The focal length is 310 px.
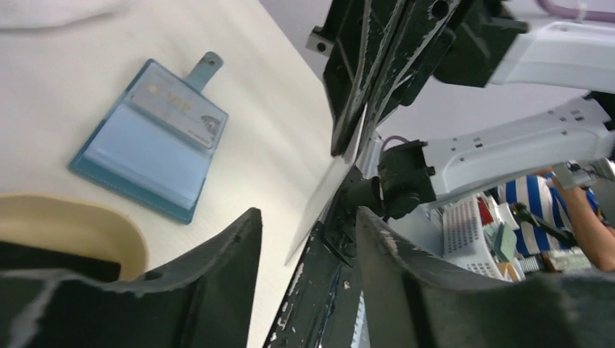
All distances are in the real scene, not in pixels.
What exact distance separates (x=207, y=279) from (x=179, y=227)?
9.31 inches

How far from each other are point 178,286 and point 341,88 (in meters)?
0.147

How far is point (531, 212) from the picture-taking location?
132.2 centimetres

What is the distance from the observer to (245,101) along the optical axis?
43.2cm

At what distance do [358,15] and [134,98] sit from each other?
225 millimetres

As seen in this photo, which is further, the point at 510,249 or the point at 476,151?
the point at 510,249

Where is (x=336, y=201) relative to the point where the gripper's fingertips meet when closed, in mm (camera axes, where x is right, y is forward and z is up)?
(38, 332, -22)

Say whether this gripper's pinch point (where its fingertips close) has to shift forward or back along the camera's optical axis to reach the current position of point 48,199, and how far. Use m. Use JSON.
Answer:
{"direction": "forward", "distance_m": 0.037}

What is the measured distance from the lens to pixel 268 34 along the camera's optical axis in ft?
1.833

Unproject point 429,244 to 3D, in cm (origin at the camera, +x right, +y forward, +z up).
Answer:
(26.4, 70.5, -15.8)

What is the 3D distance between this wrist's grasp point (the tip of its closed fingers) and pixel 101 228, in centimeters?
16.3

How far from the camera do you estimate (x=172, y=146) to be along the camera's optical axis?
30.1cm

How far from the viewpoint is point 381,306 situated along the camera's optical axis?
0.303 ft

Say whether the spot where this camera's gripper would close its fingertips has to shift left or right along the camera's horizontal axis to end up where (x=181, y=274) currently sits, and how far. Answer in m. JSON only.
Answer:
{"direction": "left", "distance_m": 0.029}

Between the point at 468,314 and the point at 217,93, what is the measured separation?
0.396 metres

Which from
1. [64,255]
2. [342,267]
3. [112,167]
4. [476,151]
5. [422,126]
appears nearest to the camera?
[64,255]

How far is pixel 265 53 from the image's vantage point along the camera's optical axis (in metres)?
0.526

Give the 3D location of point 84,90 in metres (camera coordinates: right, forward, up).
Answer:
(-0.199, 0.270, 0.074)

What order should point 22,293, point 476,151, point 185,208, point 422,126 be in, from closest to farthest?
point 22,293 < point 185,208 < point 476,151 < point 422,126

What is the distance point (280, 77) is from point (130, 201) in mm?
343

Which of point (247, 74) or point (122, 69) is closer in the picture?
point (122, 69)

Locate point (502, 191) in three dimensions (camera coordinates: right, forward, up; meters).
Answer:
(0.859, 1.404, -0.076)

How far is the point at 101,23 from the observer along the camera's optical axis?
1.021 ft

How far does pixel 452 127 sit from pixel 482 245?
0.263 m

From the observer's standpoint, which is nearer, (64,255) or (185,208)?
(64,255)

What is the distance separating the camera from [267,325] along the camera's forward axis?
0.311m

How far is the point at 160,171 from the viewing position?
11.10 inches
